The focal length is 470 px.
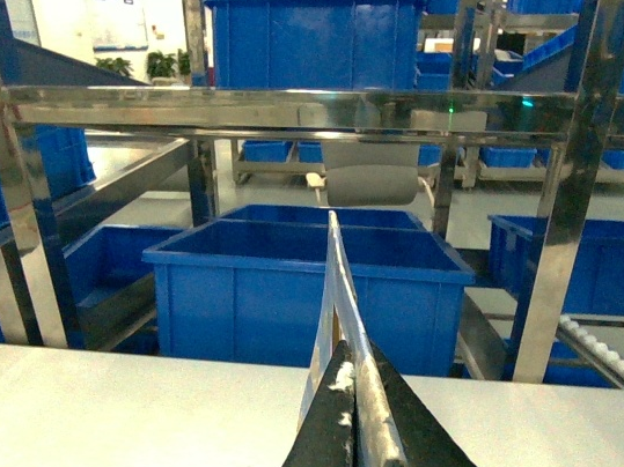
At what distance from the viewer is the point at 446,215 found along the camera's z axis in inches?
47.20

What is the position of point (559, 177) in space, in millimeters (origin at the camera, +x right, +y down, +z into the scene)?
(257, -58, 483)

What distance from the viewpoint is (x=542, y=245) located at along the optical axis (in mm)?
516

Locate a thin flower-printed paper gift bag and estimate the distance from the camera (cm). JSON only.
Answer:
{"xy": [361, 375], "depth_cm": 8.2}

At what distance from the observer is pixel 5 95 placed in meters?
0.539

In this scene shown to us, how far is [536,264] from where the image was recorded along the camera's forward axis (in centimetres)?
52.8

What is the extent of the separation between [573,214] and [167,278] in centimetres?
52.7

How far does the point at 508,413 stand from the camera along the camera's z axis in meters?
0.534

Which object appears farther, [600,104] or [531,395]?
[531,395]

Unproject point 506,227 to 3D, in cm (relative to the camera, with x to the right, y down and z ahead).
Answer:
(46.4, -1.5, 111.0)

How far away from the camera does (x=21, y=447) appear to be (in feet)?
1.598

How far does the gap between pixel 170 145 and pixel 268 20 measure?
1.693ft

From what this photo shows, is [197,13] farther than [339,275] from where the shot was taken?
Yes

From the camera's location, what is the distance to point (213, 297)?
671mm

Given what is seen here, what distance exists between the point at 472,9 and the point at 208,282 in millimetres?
843

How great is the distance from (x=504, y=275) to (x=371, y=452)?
3.848 feet

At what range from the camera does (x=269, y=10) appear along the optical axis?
74.2 cm

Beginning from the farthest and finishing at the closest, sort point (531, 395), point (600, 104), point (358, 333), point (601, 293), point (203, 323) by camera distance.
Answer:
point (601, 293), point (203, 323), point (531, 395), point (600, 104), point (358, 333)
